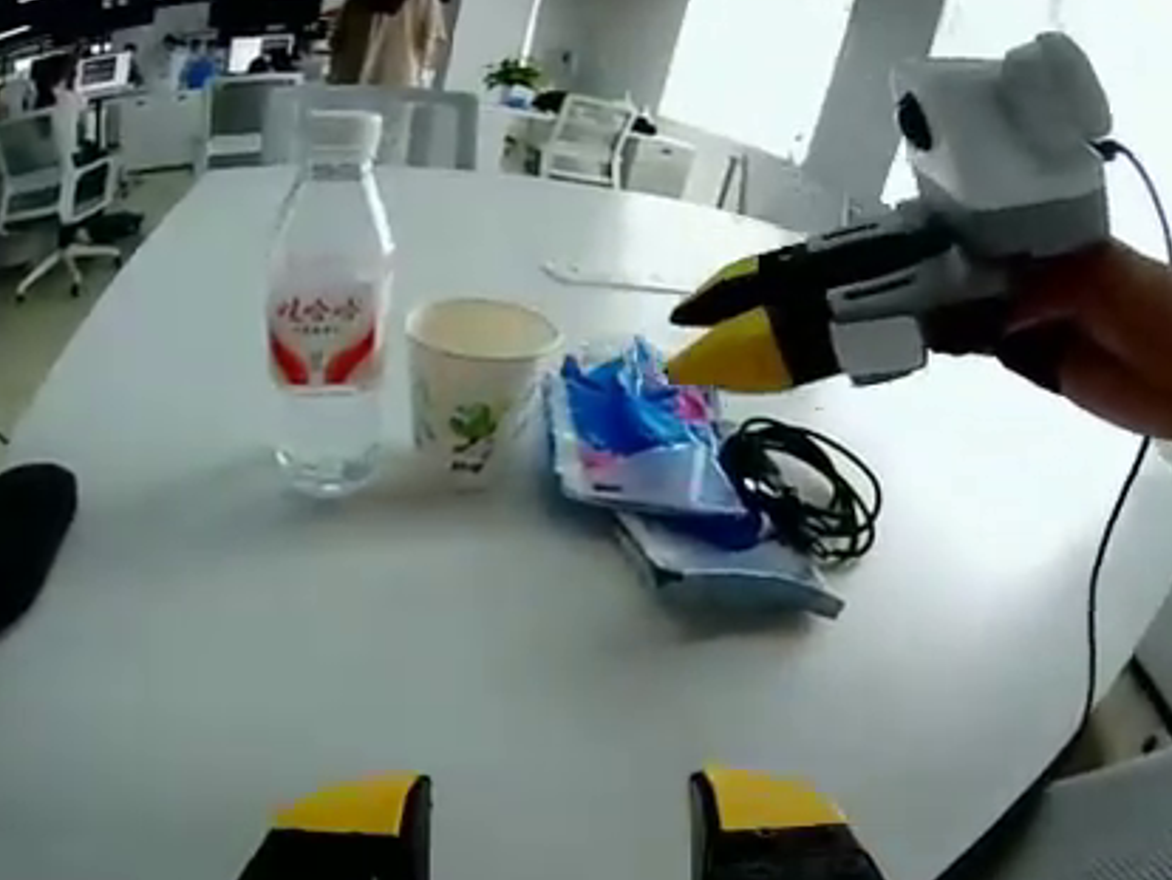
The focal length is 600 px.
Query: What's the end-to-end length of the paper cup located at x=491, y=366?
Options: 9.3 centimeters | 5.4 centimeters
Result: 9.3 centimeters
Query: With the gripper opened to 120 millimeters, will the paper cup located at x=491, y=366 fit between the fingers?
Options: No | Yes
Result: Yes
